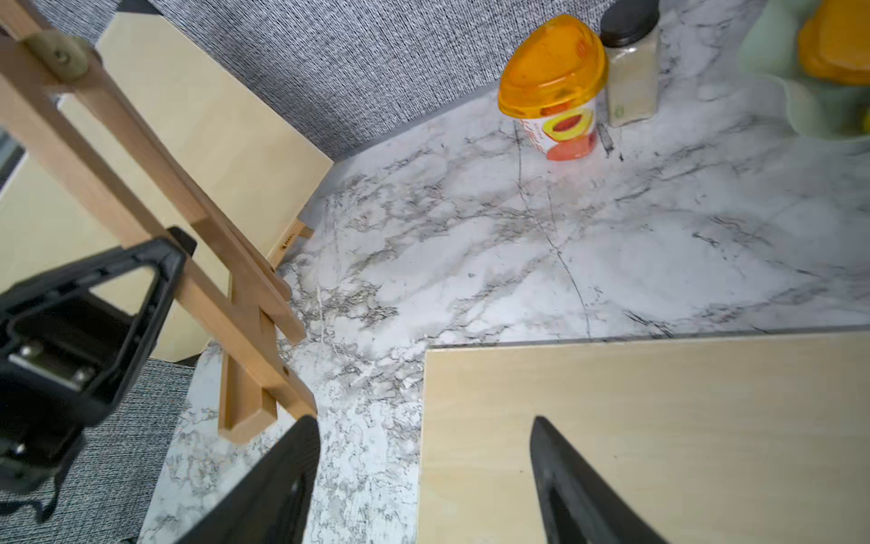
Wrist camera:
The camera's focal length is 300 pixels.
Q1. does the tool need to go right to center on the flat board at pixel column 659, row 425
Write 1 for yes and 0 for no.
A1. 1

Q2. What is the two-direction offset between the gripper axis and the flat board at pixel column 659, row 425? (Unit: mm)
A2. 182 mm to the right / 122 mm down

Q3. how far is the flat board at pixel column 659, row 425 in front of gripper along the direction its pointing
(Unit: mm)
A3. 98 mm

